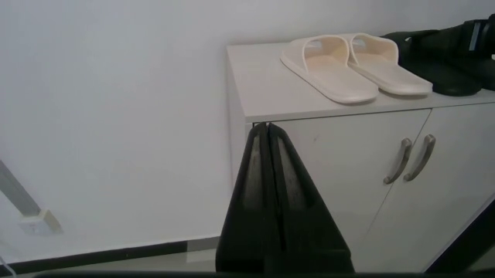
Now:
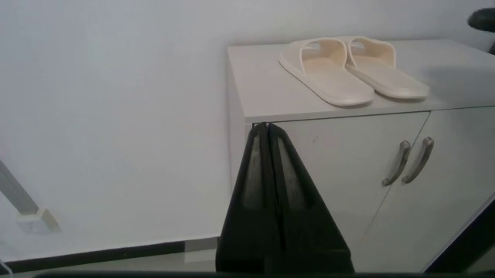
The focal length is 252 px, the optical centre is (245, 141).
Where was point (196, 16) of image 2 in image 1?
[197, 15]
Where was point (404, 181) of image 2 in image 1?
[405, 179]
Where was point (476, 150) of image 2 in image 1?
[479, 147]
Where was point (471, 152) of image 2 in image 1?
[475, 149]
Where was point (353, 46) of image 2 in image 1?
[354, 44]
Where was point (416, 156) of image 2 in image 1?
[418, 154]
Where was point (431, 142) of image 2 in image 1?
[433, 139]
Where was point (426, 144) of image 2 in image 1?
[428, 141]
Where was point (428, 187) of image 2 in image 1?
[432, 184]
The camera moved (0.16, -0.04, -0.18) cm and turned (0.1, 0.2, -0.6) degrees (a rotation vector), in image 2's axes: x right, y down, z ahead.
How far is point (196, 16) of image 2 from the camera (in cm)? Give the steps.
Match in image 1: (197, 15)
Lens distortion: small
Without the rotation = (197, 15) rotated by (-0.1, -0.2, 0.6) degrees = (197, 15)
Disparity in x = 197 − 196 = 1 px, too small to triangulate
Depth by eye ≈ 41.9 cm
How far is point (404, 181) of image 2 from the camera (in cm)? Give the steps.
Match in image 1: (405, 179)
Lens distortion: small
Without the rotation = (405, 179) rotated by (-0.1, -0.2, 0.6) degrees = (403, 181)
Disparity in x = 403 − 404 = -1 px, too small to triangulate
Depth by eye ≈ 35.9 cm
